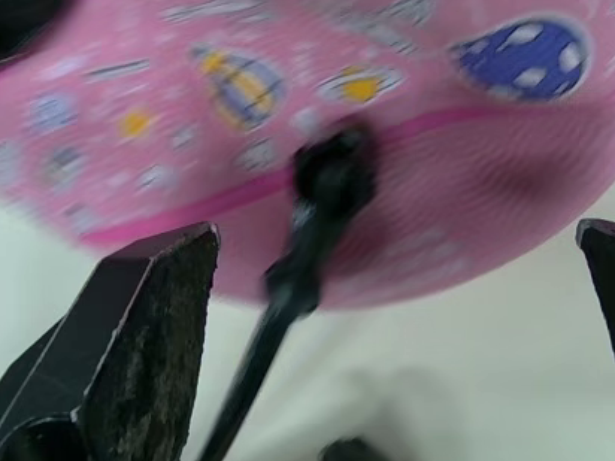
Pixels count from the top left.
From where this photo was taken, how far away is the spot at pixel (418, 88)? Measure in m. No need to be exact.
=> Approx. 0.14 m
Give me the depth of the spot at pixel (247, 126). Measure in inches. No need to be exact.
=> Approx. 6 in
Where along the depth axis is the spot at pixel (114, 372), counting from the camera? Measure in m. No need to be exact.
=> Approx. 0.06 m
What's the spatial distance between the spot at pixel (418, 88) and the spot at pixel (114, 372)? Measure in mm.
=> Approx. 98 mm
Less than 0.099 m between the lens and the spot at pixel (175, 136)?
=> No
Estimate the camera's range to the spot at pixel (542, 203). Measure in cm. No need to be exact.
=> Approx. 14 cm
